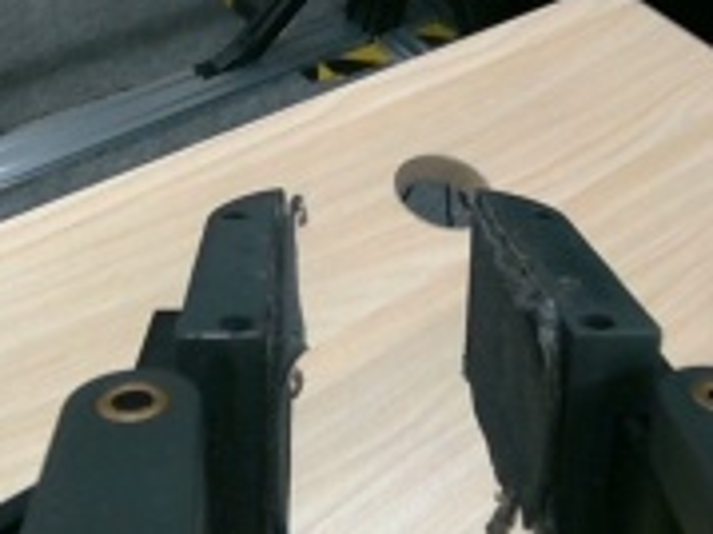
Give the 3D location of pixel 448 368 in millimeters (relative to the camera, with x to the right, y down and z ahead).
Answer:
(36, 40, 351)

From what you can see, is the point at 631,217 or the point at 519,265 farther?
the point at 631,217

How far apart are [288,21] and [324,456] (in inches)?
45.87

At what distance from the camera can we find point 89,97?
1314 millimetres

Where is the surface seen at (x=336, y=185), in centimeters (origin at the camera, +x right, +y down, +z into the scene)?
(-1.0, -3.9, 40.3)

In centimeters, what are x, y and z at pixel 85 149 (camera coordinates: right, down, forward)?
(-39.1, -17.0, 122.0)

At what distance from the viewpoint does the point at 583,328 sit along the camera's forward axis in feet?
0.253

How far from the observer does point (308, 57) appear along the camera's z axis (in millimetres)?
1453

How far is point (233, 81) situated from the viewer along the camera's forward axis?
1378 mm

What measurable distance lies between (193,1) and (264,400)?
1.545m

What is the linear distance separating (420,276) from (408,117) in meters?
0.106

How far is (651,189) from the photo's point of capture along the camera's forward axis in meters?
0.445

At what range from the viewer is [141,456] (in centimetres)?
6.3

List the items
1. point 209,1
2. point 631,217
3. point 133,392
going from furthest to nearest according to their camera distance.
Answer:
1. point 209,1
2. point 631,217
3. point 133,392

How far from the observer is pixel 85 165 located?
1.213 meters

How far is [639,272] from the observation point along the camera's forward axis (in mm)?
405

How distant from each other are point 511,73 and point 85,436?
0.452 metres

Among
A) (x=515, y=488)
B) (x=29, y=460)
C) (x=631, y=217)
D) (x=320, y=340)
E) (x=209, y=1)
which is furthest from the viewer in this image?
(x=209, y=1)

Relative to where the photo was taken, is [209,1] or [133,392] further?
[209,1]

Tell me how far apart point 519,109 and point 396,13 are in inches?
43.01

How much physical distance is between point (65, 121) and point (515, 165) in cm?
96.7

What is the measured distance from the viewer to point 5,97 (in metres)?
1.275
